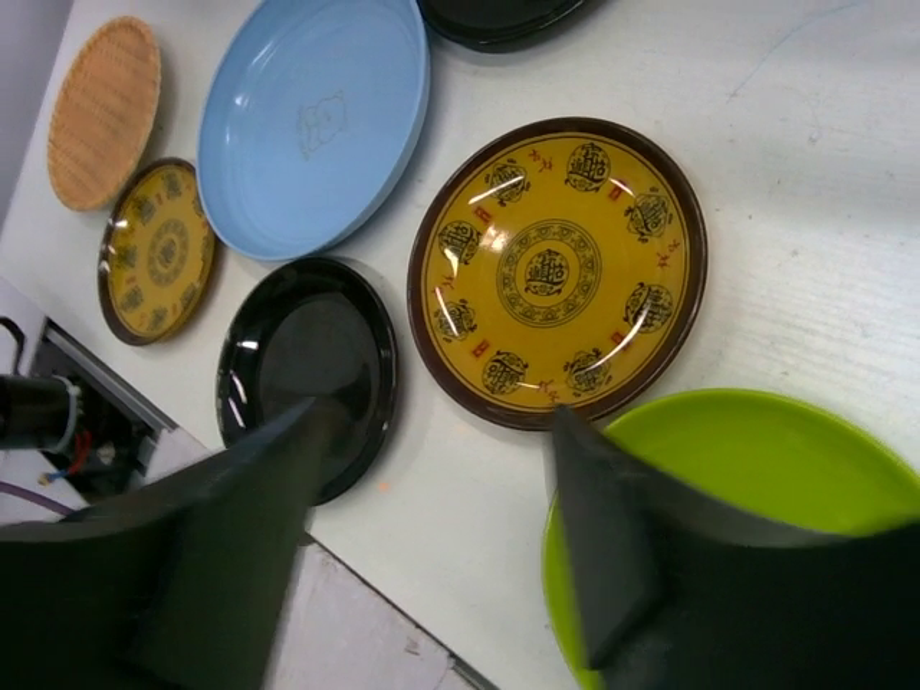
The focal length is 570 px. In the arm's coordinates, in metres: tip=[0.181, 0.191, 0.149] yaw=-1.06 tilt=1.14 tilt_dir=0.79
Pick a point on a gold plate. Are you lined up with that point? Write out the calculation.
Gold plate: pixel (558, 273)
Where the gripper would land if lowered straight down: (596, 433)
Gap right in the picture ~ -0.014 m
Gap up in the picture ~ 0.078 m
Picture right, in the arm's axes = (cos(yaw), sin(yaw)) = (cos(-1.06), sin(-1.06)) = (0.489, -0.872)
Picture up, in the arm's axes = (-sin(yaw), cos(yaw)) = (0.872, 0.489)
Move = gap right * picture right + gap up * picture up = -0.014 * (0.489, -0.872) + 0.078 * (0.872, 0.489) = (0.061, 0.050) m
New position = tip + move = (0.181, 0.191) + (0.061, 0.050) = (0.242, 0.241) m
Length of the move = sqrt(0.061**2 + 0.050**2) = 0.079 m
Lined up (within 0.02 m)? 0.079 >= 0.02, so no
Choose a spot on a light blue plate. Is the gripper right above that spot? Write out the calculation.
Light blue plate: pixel (314, 122)
Where the gripper would land if lowered straight down: (596, 433)
Gap right in the picture ~ -0.183 m
Gap up in the picture ~ 0.211 m
Picture right, in the arm's axes = (cos(yaw), sin(yaw)) = (cos(-1.06), sin(-1.06)) = (0.489, -0.872)
Picture up, in the arm's axes = (-sin(yaw), cos(yaw)) = (0.872, 0.489)
Move = gap right * picture right + gap up * picture up = -0.183 * (0.489, -0.872) + 0.211 * (0.872, 0.489) = (0.095, 0.263) m
New position = tip + move = (0.181, 0.191) + (0.095, 0.263) = (0.276, 0.454) m
Length of the move = sqrt(0.095**2 + 0.263**2) = 0.280 m
Lined up (within 0.02 m)? 0.280 >= 0.02, so no
